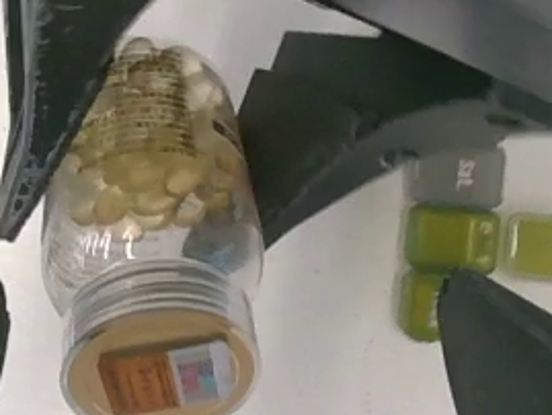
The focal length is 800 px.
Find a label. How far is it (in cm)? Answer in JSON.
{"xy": [144, 381], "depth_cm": 15.7}
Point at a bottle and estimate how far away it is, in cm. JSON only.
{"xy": [150, 216], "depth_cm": 16.5}
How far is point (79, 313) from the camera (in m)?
0.156
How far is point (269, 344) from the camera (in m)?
0.358
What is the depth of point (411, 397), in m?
0.362
